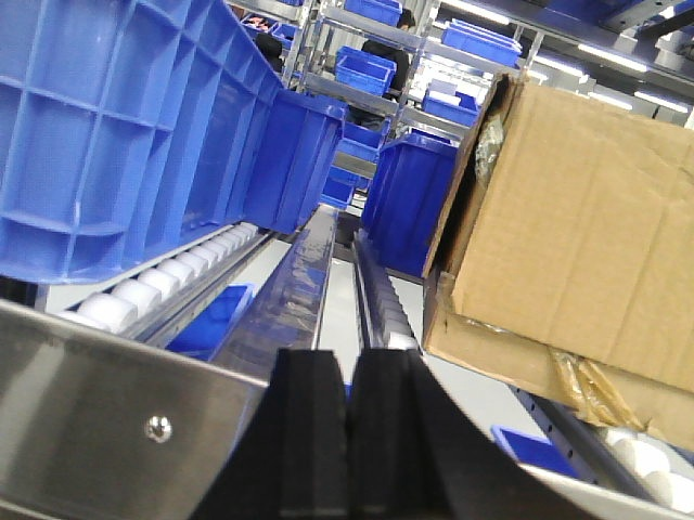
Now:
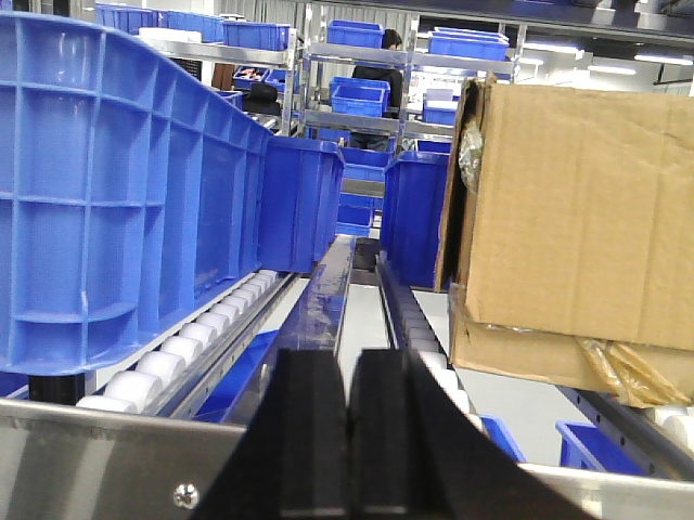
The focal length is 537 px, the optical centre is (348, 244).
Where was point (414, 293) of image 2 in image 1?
[388, 276]
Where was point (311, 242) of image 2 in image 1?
[298, 204]
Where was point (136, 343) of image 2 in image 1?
[118, 267]
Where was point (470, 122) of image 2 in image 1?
[494, 116]
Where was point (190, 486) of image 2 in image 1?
[164, 420]
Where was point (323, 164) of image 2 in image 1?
[327, 128]
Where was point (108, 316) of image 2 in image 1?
[97, 234]
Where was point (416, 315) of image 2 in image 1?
[391, 297]
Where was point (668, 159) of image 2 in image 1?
[677, 193]
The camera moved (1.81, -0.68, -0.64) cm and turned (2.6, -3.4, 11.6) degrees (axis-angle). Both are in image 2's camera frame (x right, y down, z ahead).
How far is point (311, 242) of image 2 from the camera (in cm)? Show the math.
Match in image 1: (298, 204)
Lens distortion: small
With the camera's turn undone = (298, 204) rotated by (-2.6, 3.4, -11.6) degrees = (325, 236)
Shift in x = 325 - 311 = 14 px
Pixels from centre = 325 - 348 = -23 px
Depth = (focal length · move right - pixels from centre · move ahead) / shift = (537 · 1.81 - (-23) · (-0.64)) / 14 = (971.97 - 14.72) / 14 = 957.25 / 14 = 68.4 cm
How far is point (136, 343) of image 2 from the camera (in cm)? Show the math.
Match in image 1: (118, 267)
Lens distortion: small
With the camera's turn undone = (118, 267) rotated by (-2.6, 3.4, -11.6) degrees = (165, 332)
Shift in x = 165 - 136 = 29 px
Pixels from centre = 165 - 348 = -183 px
Depth = (focal length · move right - pixels from centre · move ahead) / shift = (537 · 1.81 - (-183) · (-0.64)) / 29 = (971.97 - 117.12) / 29 = 854.85 / 29 = 29.5 cm
